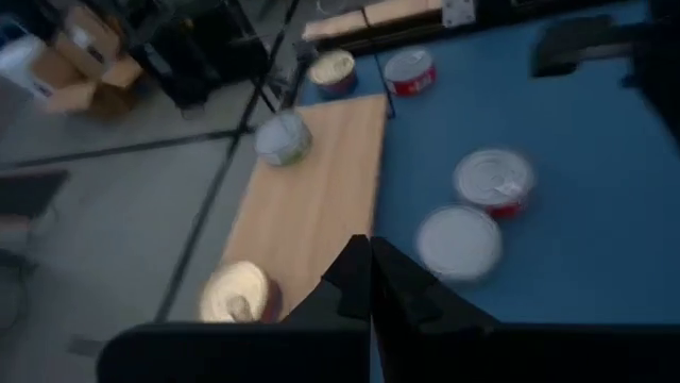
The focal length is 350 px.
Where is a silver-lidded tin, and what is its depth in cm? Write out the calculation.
Position in the image: (282, 134)
Opposite edges: (259, 155), (305, 126)
Size in pixels = sqrt((305 - 259)^2 + (155 - 126)^2) = 54 px
True size ≈ 8.0 cm
Depth = focal length * true size / size in pixels = 350 * 8.0 / 54 = 51.9 cm
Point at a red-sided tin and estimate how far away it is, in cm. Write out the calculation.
Position in the image: (409, 73)
Opposite edges: (386, 80), (432, 64)
Size in pixels = sqrt((432 - 386)^2 + (80 - 64)^2) = 49 px
True size ≈ 7.4 cm
Depth = focal length * true size / size in pixels = 350 * 7.4 / 49 = 52.9 cm
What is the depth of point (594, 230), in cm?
34.8
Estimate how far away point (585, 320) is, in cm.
30.9
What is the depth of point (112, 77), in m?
2.68
